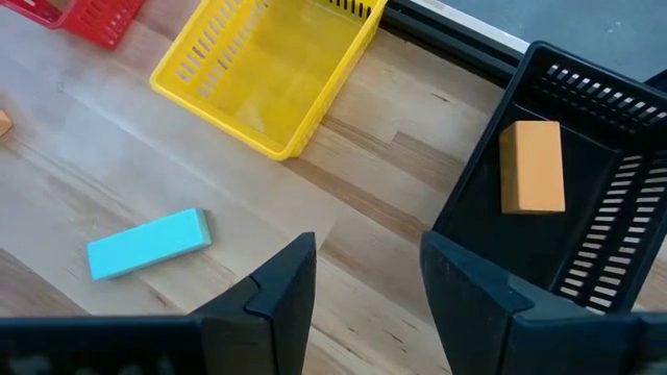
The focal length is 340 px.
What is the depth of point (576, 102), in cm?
23.2
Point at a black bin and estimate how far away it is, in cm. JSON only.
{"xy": [582, 251], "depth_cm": 23.1}
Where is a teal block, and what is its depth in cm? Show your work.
Location: (172, 235)
Edge pixels: (90, 263), (206, 225)
Size in pixels = sqrt((206 - 90)**2 + (263 - 225)**2) = 122 px
True size ~ 9.2 cm
Depth = focal length * true size / size in pixels = 340 * 9.2 / 122 = 25.6 cm
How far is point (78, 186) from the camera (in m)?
0.279
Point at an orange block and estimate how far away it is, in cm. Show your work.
Location: (532, 157)
Edge pixels: (531, 121), (533, 213)
Size in pixels = sqrt((533 - 531)**2 + (213 - 121)**2) = 92 px
True size ~ 6.2 cm
Depth = focal length * true size / size in pixels = 340 * 6.2 / 92 = 22.9 cm
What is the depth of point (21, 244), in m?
0.275
